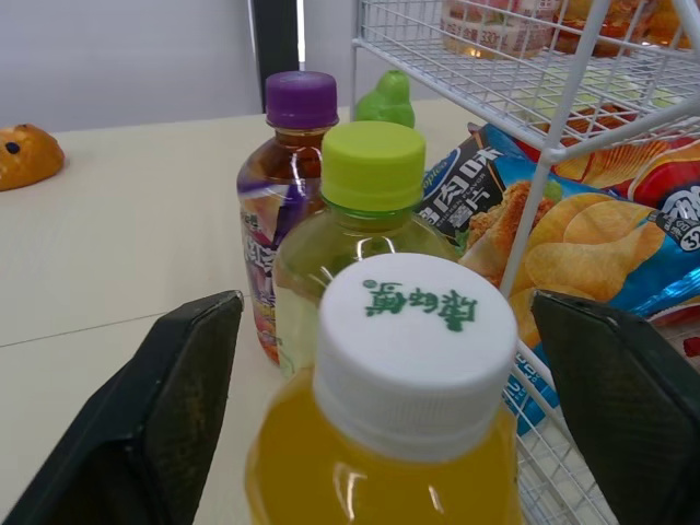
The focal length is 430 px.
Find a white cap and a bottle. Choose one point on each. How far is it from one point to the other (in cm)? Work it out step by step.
White cap: at (413, 363), depth ≈ 6.1 cm
Bottle: at (280, 175), depth ≈ 18.3 cm
Gap across the image ≈ 6.4 cm
Depth gap = 18.3 - 6.1 = 12.2 cm
Distance = sqrt(gap across the image^2 + depth gap^2) = sqrt(6.4^2 + 12.2^2) = 13.8 cm
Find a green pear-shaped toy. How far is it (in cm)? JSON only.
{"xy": [387, 103], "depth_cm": 48.6}
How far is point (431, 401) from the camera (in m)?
0.06
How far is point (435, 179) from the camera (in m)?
0.27
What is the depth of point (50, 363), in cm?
24.8
